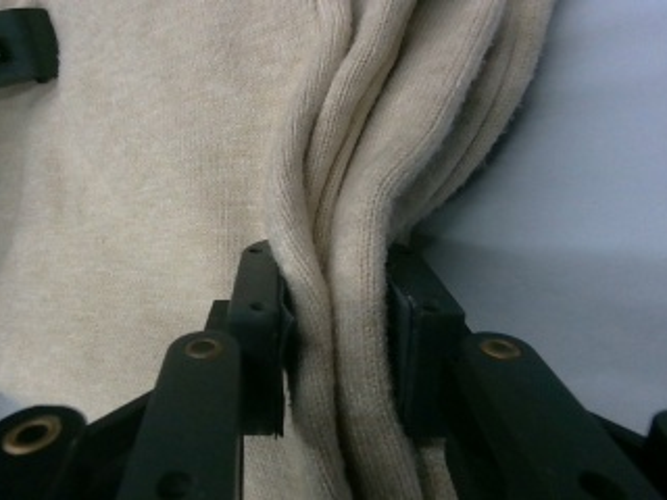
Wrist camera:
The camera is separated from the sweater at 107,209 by 126 millimetres.
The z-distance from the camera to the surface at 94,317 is 122 millimetres.
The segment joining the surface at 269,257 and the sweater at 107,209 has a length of 70 millimetres.
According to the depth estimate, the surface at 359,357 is 75 millimetres from the camera.
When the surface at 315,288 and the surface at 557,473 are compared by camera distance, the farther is the surface at 315,288.
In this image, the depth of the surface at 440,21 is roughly 82 millimetres.
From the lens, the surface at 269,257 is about 84 millimetres away.
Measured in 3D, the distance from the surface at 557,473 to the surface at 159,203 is 95 millimetres.
